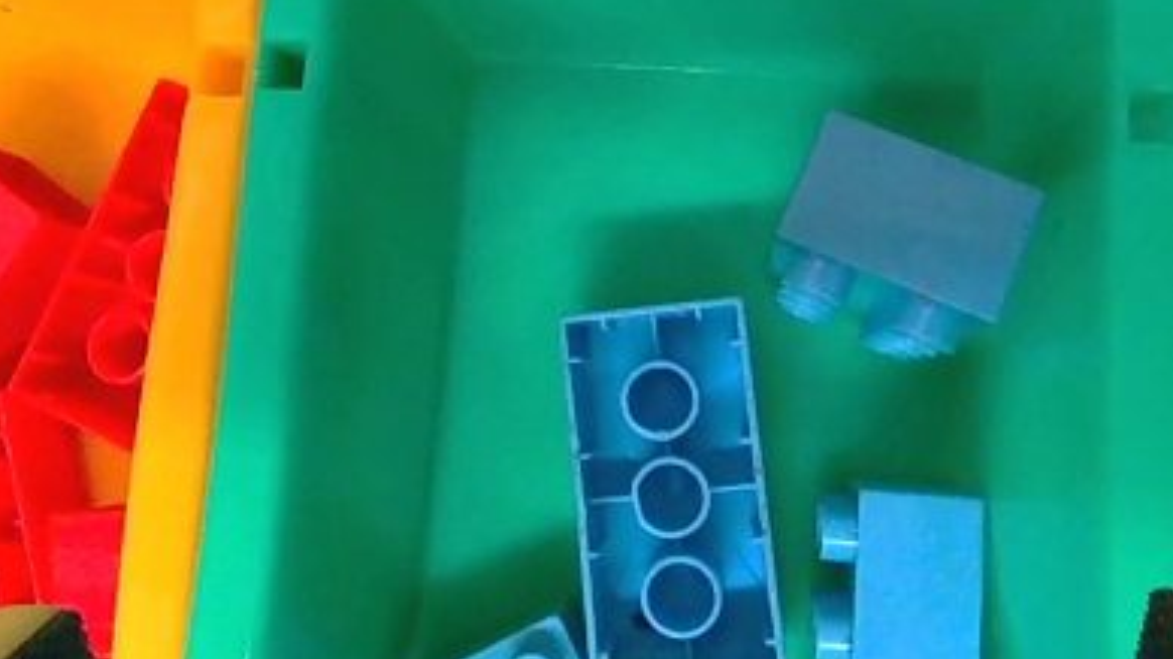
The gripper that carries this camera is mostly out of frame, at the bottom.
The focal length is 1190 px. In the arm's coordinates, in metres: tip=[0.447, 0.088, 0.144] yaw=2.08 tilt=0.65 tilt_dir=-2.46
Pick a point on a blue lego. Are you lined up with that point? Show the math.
Blue lego: pixel (675, 551)
Where the gripper would land if lowered vertically: (696, 547)
Offset right in the image ≈ -0.003 m
Offset up in the image ≈ -0.002 m
Image right, in the arm's axes = (cos(yaw), sin(yaw)) = (cos(2.08), sin(2.08)) = (-0.487, 0.873)
Image up, in the arm's axes = (-sin(yaw), cos(yaw)) = (-0.873, -0.487)
Move = offset right × image right + offset up × image up = -0.003 × (-0.487, 0.873) + (-0.002) × (-0.873, -0.487) = (0.003, -0.002) m
Goal = tip + move = (0.447, 0.088) + (0.003, -0.002) = (0.450, 0.086) m
Distance to move = √(0.003² + (-0.002)²) = 0.004 m
Lined up (within 0.02 m)? 0.004 < 0.02, so yes
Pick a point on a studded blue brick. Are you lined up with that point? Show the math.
Studded blue brick: pixel (905, 234)
Where the gripper would land if lowered vertically: (696, 547)
Offset right in the image ≈ 0.032 m
Offset up in the image ≈ 0.043 m
Image right, in the arm's axes = (cos(yaw), sin(yaw)) = (cos(2.08), sin(2.08)) = (-0.487, 0.873)
Image up, in the arm's axes = (-sin(yaw), cos(yaw)) = (-0.873, -0.487)
Move = offset right × image right + offset up × image up = 0.032 × (-0.487, 0.873) + 0.043 × (-0.873, -0.487) = (-0.053, 0.007) m
Goal = tip + move = (0.447, 0.088) + (-0.053, 0.007) = (0.394, 0.095) m
Distance to move = √((-0.053)² + 0.007²) = 0.053 m
Lined up (within 0.02 m)? 0.053 ≥ 0.02, so no
